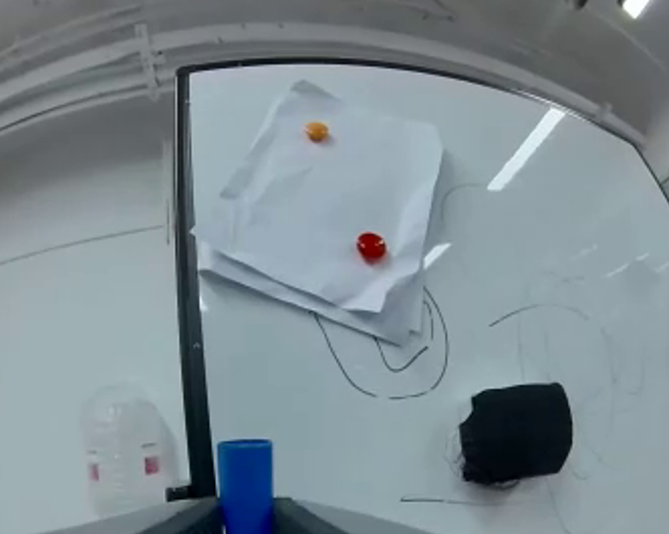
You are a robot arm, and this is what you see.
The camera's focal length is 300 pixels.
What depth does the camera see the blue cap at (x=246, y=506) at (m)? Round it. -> That's 0.08 meters.
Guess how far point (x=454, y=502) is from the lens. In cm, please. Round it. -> That's 22 centimeters.
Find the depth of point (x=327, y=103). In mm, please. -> I'd estimate 428 millimeters.
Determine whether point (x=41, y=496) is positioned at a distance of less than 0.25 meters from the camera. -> No.
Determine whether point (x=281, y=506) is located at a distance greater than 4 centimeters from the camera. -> Yes.
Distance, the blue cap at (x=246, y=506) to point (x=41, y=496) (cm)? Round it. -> I'd say 138 centimeters.
